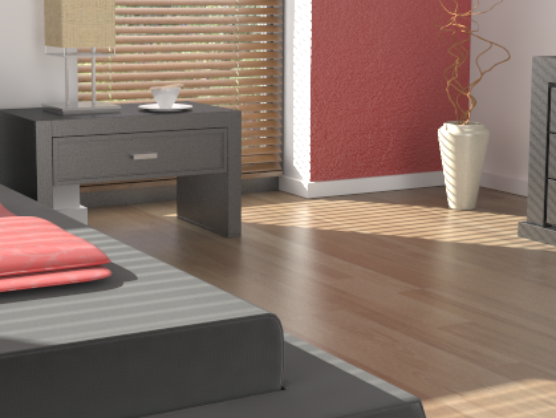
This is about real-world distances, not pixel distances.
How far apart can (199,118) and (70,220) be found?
1266 millimetres

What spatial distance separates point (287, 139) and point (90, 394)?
3.17 meters

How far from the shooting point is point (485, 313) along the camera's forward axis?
3013mm

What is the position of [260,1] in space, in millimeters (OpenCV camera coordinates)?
(-69, -825, 4654)

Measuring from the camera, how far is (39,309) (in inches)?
73.4

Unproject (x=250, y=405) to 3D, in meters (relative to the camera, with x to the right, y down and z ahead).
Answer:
(-0.04, 0.30, 1.80)

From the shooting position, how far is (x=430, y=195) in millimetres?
4757

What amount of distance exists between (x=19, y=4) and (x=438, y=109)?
189 cm

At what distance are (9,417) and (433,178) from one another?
3.50 metres

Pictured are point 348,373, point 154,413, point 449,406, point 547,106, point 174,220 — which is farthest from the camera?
point 174,220

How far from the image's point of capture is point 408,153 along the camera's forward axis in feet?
16.1

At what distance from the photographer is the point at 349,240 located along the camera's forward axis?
12.8 ft

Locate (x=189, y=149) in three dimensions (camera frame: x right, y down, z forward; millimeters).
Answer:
(-287, -194, 3798)

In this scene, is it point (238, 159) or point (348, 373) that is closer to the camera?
point (348, 373)

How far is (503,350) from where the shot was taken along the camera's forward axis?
2.70 m

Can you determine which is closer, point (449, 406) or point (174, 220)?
point (449, 406)

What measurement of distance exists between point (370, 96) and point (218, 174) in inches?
42.1

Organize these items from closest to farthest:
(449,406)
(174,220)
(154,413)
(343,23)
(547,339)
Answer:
(154,413), (449,406), (547,339), (174,220), (343,23)

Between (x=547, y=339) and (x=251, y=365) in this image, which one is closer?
(x=251, y=365)

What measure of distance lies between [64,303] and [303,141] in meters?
2.86

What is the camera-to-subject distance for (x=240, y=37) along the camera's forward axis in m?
4.63

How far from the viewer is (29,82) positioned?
3.95 meters

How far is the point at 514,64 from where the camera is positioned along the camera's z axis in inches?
187
